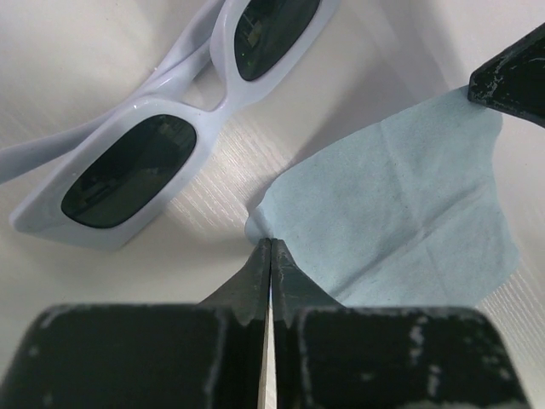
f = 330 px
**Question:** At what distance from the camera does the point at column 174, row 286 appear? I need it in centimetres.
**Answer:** 14.2 centimetres.

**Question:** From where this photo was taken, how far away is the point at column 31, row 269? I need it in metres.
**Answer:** Approximately 0.126 metres.

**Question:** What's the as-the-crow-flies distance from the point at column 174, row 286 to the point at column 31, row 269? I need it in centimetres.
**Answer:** It comes to 5.4 centimetres.

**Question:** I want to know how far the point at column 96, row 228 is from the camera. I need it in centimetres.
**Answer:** The camera is 11.7 centimetres from the point at column 96, row 228.

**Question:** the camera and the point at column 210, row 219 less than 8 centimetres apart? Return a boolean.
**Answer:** false

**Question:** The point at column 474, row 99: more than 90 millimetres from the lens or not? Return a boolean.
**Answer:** true

